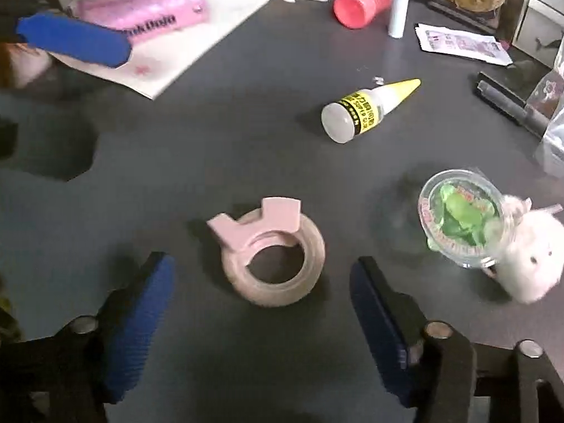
1. Versus the pink packet, is the red bottle at (364,0) further right or further left in the image?
right
2. Is a gripper opening of 3 cm too small to fit around the glue bottle at (364,111)? Answer yes or no.
no
3. To get to the pink-handled tape roll, what vertical direction in the photo does the glue bottle at (364,111) need to move in?
down
4. Going by the photo, to move the glue bottle at (364,111) to where the pink packet is, would you go right or left?
left
5. In comparison with the small white plush, is the red bottle at (364,0) positioned left or right in the photo?
left
6. Which way in the image, up or down, should the robot move the pink-handled tape roll to put it at the pink packet?
up
